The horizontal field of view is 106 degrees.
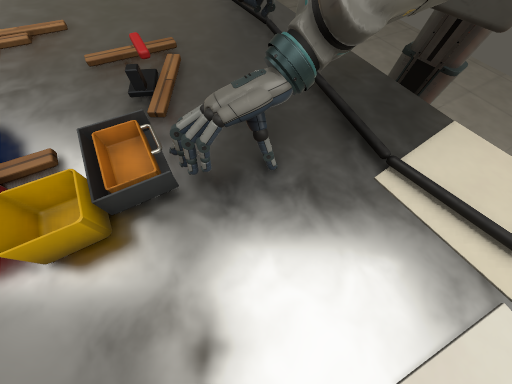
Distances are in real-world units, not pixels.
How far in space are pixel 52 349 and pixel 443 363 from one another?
400mm

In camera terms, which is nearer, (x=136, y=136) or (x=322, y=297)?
(x=322, y=297)

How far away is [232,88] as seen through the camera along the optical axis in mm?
214

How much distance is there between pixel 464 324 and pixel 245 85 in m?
0.37

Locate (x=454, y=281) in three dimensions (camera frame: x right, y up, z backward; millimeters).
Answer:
(249, -112, -242)

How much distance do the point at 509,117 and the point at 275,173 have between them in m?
2.78

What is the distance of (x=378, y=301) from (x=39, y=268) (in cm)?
40.4

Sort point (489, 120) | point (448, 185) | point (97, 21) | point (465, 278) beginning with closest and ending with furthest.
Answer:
point (465, 278) < point (448, 185) < point (97, 21) < point (489, 120)

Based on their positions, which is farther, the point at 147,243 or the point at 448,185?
the point at 448,185

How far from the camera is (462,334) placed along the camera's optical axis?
213 mm

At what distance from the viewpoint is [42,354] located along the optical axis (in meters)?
0.19

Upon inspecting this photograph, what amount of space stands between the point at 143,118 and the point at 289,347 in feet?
1.25

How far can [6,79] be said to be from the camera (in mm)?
395

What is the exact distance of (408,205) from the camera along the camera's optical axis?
287 millimetres

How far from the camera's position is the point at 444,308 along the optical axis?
22.7cm

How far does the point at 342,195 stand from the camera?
0.30m

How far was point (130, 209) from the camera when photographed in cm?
27.0

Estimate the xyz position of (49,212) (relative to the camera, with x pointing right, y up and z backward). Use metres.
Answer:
(-0.277, -0.028, -0.259)

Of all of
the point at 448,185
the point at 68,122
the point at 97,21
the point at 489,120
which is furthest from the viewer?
the point at 489,120

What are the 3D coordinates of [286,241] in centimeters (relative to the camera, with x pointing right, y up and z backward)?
(4.1, -6.6, -25.8)

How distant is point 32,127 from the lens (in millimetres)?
336

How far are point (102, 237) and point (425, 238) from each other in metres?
0.43

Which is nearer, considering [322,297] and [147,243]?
[322,297]
